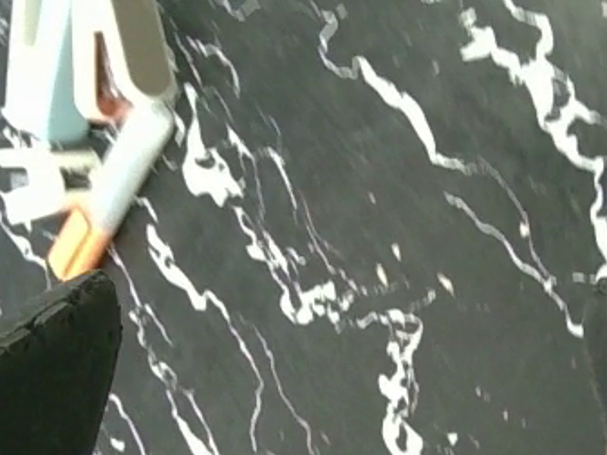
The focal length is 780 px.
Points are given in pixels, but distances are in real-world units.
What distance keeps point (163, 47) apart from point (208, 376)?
0.15m

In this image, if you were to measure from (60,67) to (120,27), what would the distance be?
0.162 ft

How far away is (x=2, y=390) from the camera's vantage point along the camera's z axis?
10.2cm

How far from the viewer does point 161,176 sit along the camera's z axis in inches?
15.02

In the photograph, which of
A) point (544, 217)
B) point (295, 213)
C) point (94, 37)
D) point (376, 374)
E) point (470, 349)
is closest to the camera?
point (544, 217)

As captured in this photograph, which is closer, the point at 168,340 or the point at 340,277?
the point at 340,277

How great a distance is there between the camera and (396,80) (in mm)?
285

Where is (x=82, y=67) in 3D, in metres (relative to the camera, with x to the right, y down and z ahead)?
(-0.104, -0.076, 0.376)

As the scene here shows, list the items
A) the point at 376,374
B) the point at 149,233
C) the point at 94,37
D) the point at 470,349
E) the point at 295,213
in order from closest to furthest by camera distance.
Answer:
1. the point at 470,349
2. the point at 376,374
3. the point at 295,213
4. the point at 94,37
5. the point at 149,233

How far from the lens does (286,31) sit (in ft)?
1.05

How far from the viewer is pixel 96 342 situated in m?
0.14

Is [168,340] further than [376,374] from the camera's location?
Yes

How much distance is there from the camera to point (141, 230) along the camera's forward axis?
395mm

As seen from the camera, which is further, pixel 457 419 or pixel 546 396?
pixel 457 419

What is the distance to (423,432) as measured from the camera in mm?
292

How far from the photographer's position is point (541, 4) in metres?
0.24

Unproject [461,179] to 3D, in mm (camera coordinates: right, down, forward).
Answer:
(56, -17, 271)

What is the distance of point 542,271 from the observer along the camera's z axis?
9.97 inches

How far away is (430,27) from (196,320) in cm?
18.0

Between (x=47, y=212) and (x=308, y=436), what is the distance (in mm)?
179

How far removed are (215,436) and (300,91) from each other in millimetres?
167

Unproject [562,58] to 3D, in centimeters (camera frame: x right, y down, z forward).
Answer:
(8.3, -5.4, 24.1)

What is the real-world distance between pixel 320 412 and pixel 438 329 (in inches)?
2.83
